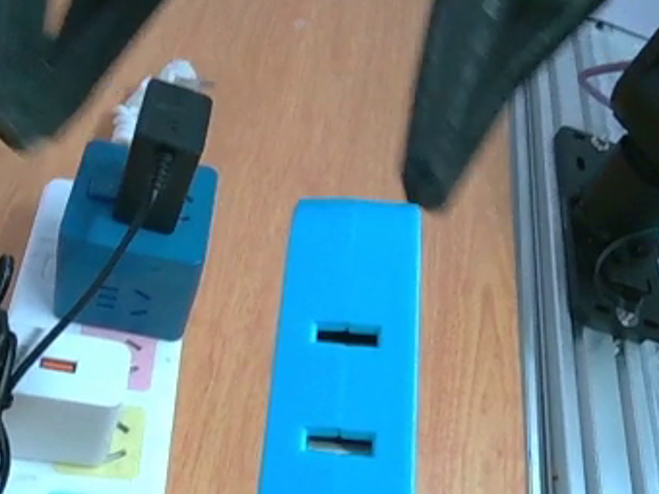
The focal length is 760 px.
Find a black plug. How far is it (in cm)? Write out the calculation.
Location: (165, 150)
Edges: (131, 148), (196, 165)
Size in the image = √((196 − 131)² + (165 − 148)²) = 67 px
Physical size ≈ 2.4 cm
Depth = focal length × physical size / size in the image = 760 × 2.4 / 67 = 27.2 cm
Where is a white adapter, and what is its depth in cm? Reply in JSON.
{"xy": [78, 401], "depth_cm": 26.6}
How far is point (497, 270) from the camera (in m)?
0.498
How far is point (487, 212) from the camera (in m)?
0.531
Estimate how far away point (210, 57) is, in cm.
54.0
